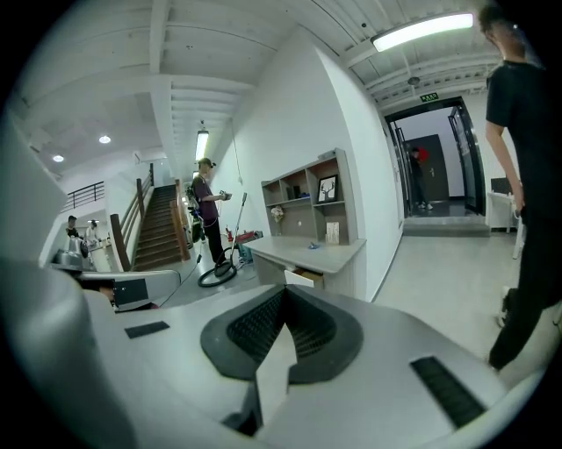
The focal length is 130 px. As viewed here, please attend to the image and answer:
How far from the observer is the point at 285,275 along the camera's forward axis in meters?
0.718

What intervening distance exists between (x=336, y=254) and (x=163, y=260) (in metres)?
3.332

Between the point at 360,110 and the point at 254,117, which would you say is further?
the point at 254,117

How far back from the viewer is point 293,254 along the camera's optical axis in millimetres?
806

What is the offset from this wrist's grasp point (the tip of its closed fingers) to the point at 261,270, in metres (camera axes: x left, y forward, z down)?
(0.237, 1.210, 0.469)

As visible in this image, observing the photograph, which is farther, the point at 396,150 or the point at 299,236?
the point at 396,150

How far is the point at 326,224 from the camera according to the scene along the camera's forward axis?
1.029m

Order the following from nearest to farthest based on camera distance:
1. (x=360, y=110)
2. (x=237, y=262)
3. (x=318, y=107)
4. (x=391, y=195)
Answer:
1. (x=318, y=107)
2. (x=360, y=110)
3. (x=391, y=195)
4. (x=237, y=262)

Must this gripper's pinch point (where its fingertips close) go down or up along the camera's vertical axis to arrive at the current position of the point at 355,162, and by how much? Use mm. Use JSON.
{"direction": "up", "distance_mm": 421}

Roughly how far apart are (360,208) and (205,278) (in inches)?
75.06

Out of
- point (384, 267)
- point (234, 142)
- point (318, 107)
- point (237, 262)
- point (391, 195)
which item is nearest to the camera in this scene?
point (318, 107)

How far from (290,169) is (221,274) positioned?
1.506 meters

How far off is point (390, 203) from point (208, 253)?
3.446 meters

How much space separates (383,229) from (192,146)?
399.8 cm

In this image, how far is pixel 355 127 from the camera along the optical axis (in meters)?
0.801

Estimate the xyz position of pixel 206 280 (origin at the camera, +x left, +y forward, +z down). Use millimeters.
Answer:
(1000, 1475, 769)

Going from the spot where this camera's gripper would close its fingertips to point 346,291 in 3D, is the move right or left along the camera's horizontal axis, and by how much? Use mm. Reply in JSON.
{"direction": "right", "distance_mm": 418}

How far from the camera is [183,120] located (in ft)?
5.500

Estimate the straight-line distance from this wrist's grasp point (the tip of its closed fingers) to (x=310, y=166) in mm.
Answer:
902

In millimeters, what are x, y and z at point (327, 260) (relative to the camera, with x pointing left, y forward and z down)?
(-220, 654, 206)

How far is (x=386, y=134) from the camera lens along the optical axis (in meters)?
1.896

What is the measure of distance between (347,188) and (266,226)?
132.8 centimetres

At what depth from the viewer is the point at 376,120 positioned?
1340 mm

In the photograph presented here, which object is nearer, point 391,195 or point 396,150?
point 391,195

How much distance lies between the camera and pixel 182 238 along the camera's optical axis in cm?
238.7

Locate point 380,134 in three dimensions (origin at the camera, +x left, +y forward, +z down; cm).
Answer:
(-128.8, 136.0, -115.6)

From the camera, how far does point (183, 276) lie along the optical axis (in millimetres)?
1617
